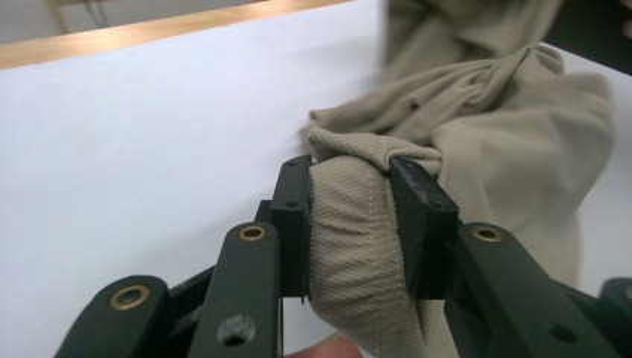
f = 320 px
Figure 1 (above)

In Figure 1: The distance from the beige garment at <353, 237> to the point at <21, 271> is 193 mm.
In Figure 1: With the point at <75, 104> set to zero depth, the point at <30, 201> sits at -69 mm.
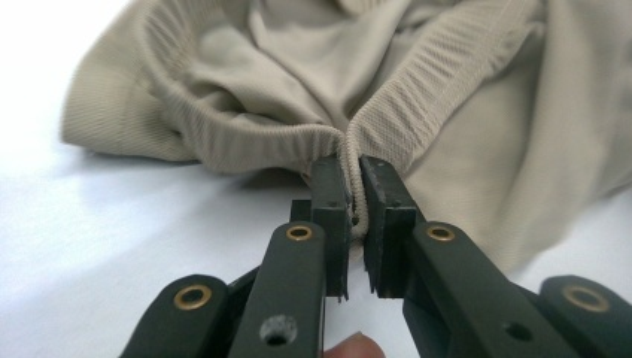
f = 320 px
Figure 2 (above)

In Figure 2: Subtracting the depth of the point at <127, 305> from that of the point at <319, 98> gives 31 mm.
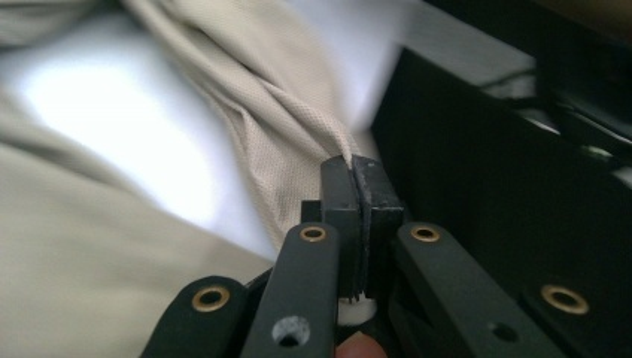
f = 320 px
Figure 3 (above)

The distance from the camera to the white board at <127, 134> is 135 mm.
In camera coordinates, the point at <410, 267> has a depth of 65 mm.
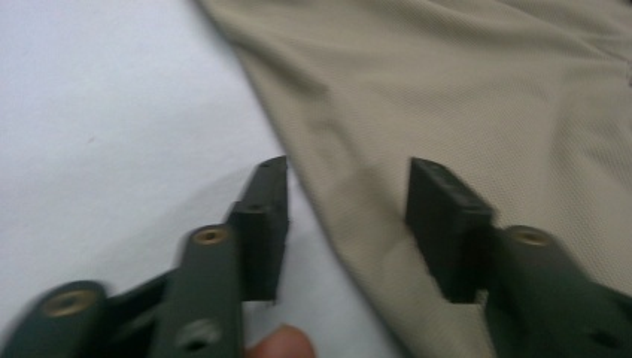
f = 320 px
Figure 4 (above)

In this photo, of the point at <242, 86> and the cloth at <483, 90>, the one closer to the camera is the point at <242, 86>.
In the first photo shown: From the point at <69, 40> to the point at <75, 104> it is 159 mm.
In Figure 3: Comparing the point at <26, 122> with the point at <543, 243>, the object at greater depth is the point at <543, 243>.
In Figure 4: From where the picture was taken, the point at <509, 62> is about 180 mm away.
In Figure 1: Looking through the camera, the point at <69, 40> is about 373 mm away.
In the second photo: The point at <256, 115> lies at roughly 134 mm from the camera.
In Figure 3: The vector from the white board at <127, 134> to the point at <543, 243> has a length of 192 mm.
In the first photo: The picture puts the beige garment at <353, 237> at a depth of 100 mm.
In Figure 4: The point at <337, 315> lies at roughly 93 mm from the camera.
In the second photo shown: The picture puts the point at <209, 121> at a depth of 118 mm.
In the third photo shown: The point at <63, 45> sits 150 mm from the camera.
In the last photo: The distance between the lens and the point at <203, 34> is 146 mm.
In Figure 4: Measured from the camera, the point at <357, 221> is 105 mm away.
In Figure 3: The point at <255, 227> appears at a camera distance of 113 mm.
